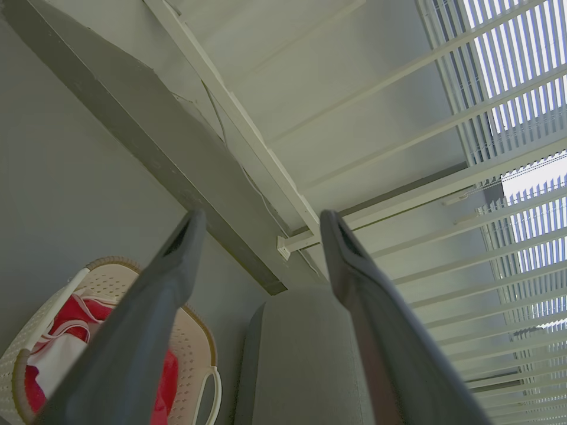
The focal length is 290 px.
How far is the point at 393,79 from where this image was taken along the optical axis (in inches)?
27.78

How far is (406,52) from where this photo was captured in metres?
0.885

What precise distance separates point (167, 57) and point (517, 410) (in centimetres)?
233.1

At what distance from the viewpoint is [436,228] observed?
3.780 feet

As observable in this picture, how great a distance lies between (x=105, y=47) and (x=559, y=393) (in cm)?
241.8

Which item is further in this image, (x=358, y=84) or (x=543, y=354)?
(x=543, y=354)

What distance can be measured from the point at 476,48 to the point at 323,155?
0.535 meters

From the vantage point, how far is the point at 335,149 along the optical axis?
1090 millimetres

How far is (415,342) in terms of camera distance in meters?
0.065

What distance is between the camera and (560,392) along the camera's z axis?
1.521 metres

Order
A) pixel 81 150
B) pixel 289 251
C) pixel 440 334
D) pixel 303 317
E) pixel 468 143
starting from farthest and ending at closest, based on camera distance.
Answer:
pixel 440 334 → pixel 289 251 → pixel 468 143 → pixel 303 317 → pixel 81 150

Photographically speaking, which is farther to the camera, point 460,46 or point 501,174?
point 501,174

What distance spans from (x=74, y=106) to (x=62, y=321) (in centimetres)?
45.9

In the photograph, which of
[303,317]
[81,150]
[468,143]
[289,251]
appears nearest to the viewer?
[81,150]

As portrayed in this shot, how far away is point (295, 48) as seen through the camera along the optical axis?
66.0 centimetres

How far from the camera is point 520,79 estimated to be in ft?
2.517

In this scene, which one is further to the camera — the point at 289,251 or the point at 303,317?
the point at 289,251

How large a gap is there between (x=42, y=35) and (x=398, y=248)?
1161mm

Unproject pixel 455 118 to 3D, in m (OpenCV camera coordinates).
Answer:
(0.450, -0.247, 0.789)

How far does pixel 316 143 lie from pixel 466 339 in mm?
1095

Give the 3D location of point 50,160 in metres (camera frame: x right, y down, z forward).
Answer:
(-0.432, -0.097, 0.481)

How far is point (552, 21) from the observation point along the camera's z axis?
2.289 ft

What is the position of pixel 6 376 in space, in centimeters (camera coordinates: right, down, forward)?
(-29.1, 17.6, 26.5)
